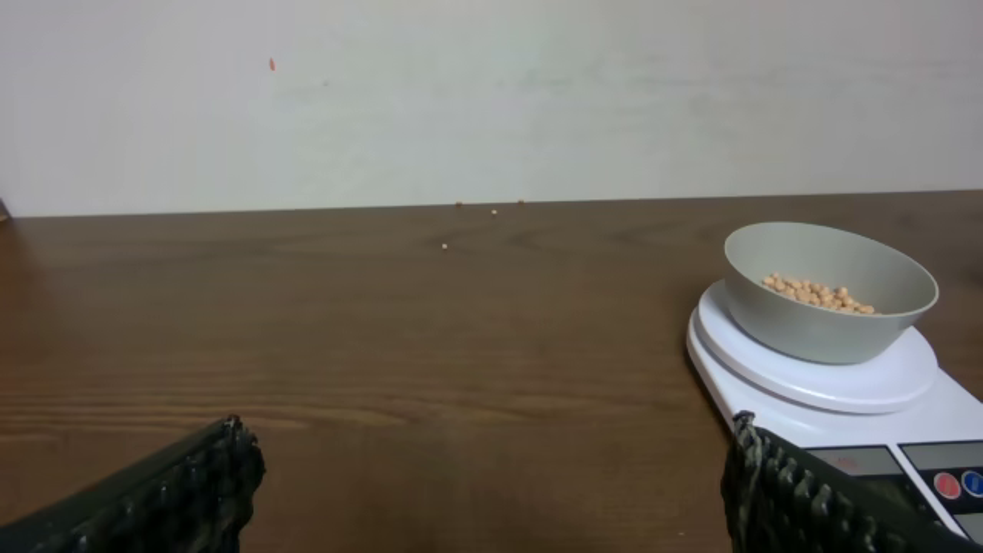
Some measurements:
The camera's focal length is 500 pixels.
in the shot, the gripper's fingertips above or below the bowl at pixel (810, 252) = below
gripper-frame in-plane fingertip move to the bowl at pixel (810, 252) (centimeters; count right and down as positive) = [+22.8, +7.0]
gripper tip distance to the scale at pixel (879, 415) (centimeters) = 29.4
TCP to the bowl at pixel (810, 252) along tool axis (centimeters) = 26.0
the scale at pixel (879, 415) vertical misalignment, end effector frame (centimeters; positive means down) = +12.4
